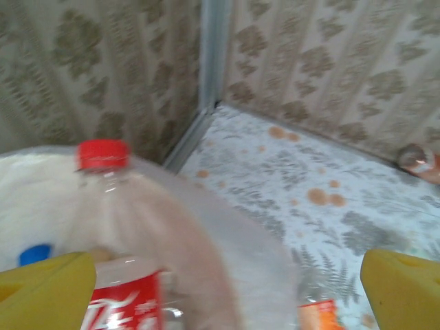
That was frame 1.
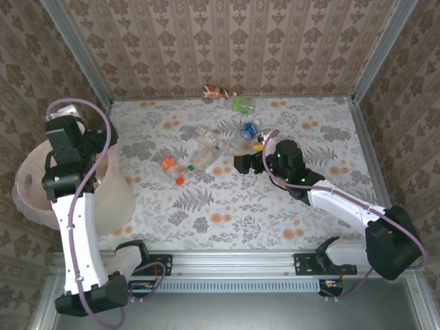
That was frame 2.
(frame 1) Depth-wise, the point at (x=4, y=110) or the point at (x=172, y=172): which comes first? the point at (x=4, y=110)
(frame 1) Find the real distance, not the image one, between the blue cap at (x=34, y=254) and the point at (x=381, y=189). around 60.5 cm
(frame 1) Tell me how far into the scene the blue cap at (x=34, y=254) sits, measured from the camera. around 25.6 cm
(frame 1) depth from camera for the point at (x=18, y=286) around 6.7 cm
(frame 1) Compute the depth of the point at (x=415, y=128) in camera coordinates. around 55.3 cm
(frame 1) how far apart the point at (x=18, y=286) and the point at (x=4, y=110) around 23.5 cm
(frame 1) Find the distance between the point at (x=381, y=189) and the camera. around 56.5 cm
